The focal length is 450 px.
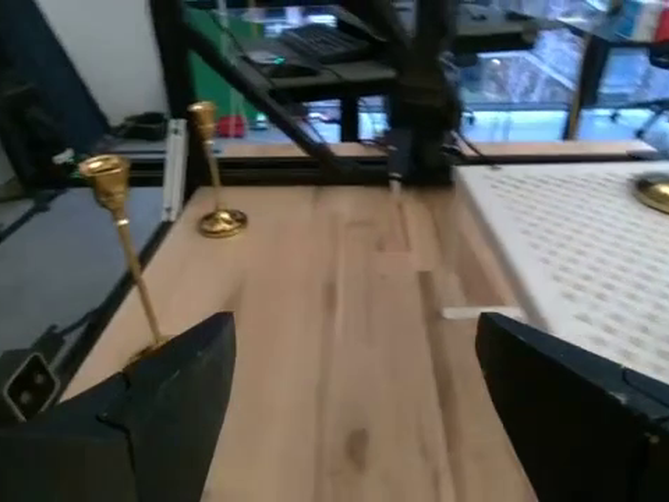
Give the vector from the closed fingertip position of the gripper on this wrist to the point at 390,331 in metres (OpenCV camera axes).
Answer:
(0.046, 0.058, 0.325)

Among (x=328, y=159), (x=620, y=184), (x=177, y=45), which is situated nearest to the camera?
(x=620, y=184)

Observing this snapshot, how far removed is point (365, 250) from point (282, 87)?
23.85 inches

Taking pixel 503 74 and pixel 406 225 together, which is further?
pixel 503 74

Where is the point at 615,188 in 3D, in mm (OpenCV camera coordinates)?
(205, -45, 332)

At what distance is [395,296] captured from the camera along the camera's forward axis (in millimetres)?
478

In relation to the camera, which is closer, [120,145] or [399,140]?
[399,140]

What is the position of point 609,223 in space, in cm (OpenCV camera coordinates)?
(17.6, -1.7, 29.2)

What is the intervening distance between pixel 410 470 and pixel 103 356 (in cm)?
28.9

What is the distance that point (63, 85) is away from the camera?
281.7 centimetres

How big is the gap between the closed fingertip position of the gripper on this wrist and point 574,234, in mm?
224

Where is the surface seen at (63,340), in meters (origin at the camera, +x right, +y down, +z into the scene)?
(-0.245, 0.081, 0.398)

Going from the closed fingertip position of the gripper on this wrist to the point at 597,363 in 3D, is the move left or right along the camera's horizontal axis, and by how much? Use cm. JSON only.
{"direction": "right", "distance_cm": 3.8}

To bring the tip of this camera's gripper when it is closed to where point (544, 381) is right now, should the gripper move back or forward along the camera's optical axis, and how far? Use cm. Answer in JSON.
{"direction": "back", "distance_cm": 2.8}

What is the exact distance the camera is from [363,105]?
1.089 m

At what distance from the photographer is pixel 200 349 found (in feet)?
0.269

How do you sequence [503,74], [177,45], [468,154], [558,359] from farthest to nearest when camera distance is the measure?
[503,74]
[468,154]
[177,45]
[558,359]

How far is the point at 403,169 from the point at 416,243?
17.4 centimetres

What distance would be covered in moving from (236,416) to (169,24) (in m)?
0.502

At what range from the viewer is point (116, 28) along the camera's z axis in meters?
3.087

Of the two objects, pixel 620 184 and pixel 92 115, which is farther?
pixel 92 115

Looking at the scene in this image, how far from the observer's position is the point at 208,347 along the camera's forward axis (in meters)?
0.084

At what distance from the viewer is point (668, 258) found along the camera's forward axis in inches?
10.18

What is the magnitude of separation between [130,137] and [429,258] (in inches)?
137.44

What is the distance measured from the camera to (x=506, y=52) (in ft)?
3.617

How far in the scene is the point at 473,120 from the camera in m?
3.425

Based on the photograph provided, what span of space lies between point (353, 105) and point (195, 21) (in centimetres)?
56.2
